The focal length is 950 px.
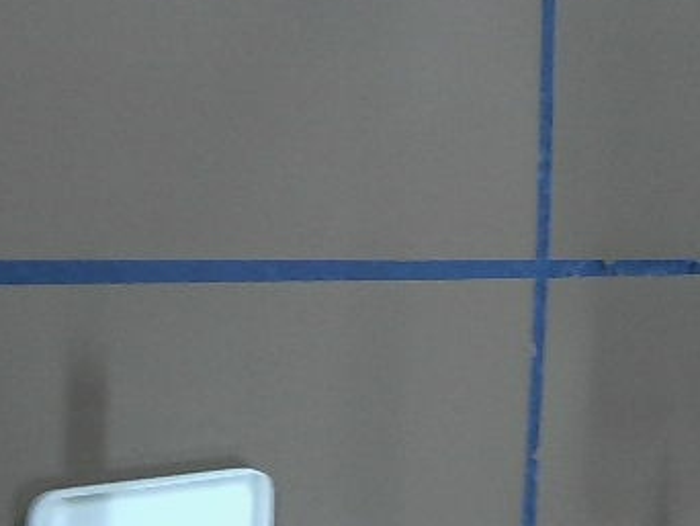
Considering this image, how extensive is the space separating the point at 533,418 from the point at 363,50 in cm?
22.0

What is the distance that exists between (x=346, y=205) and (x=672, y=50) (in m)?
0.251

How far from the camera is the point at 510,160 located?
511 mm

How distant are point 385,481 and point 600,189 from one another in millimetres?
210

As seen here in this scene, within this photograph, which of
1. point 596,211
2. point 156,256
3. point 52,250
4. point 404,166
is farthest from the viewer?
point 596,211

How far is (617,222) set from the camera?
55.8 centimetres

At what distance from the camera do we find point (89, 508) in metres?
0.384

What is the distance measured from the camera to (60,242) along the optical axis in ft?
1.238

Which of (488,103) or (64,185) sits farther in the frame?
(488,103)

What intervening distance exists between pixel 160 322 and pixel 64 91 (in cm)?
10.2

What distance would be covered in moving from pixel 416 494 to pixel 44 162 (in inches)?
9.68

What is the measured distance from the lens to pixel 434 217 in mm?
484

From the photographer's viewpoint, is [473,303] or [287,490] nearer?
[287,490]

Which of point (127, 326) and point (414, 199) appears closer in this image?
point (127, 326)

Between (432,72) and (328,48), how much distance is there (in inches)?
2.45

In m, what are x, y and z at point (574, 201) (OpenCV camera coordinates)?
(0.125, -0.034, 0.539)

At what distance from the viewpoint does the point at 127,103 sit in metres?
0.392

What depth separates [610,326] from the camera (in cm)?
55.7

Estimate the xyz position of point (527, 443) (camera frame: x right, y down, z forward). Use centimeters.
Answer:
(9.7, 9.9, 52.3)

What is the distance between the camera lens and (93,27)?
0.383 metres

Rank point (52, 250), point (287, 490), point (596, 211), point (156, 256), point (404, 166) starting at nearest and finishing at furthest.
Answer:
point (52, 250) < point (156, 256) < point (287, 490) < point (404, 166) < point (596, 211)

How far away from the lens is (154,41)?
398mm

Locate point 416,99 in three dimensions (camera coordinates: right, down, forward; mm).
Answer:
(33, -81, 476)
